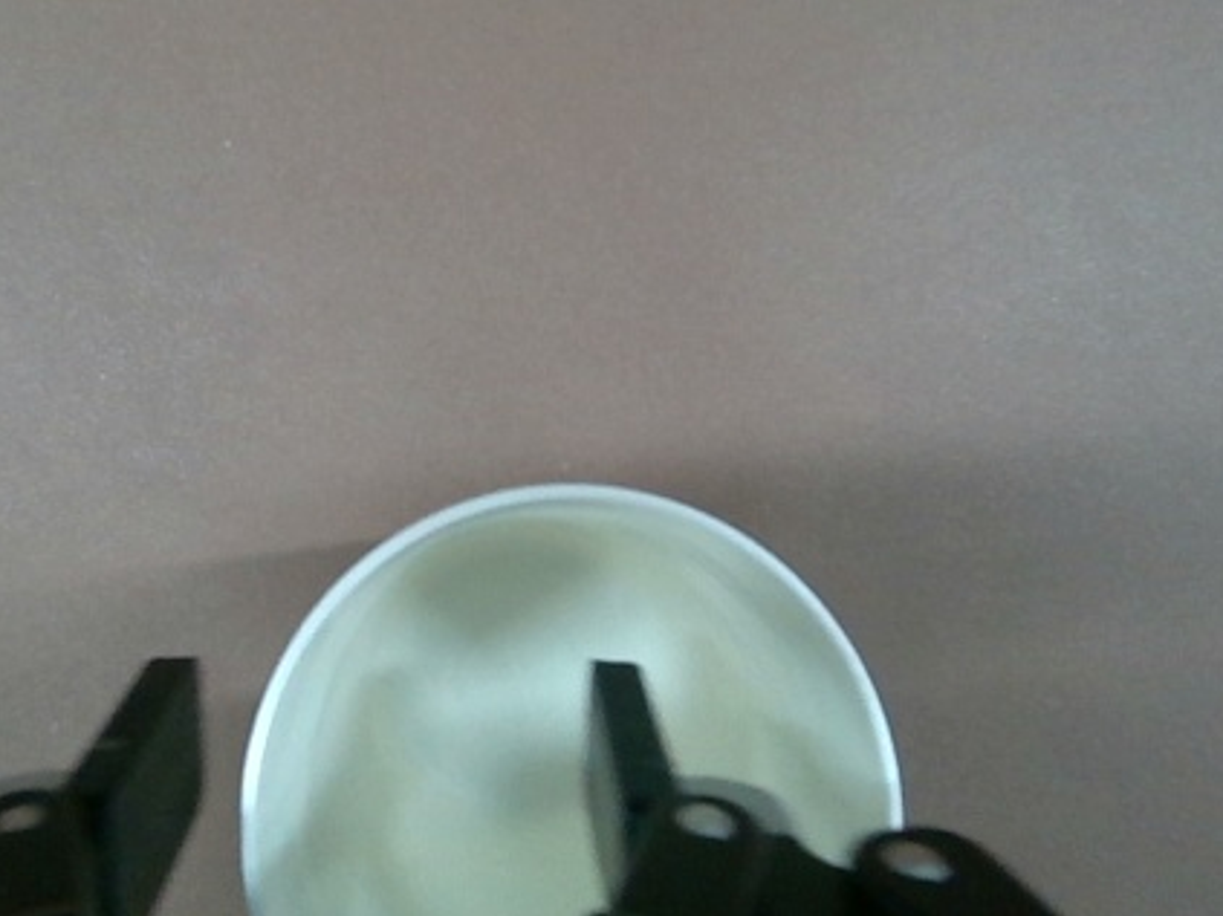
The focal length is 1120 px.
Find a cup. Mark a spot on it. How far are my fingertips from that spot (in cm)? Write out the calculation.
Where the fingertips would meet: pixel (389, 756), depth ≈ 16.4 cm
Cup: pixel (423, 871), depth ≈ 18.7 cm
Forward = object depth - fingertip depth = 18.7 - 16.4 = 2.3 cm
Right of the fingertips ≈ 0.4 cm
Down from the fingertips ≈ 2.8 cm
Distance = √(forward² + right² + down²) = √(2.3² + 0.4² + 2.8²) = 3.6 cm
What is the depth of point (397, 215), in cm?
21.8
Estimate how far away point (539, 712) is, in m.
0.196
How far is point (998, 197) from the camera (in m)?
0.221
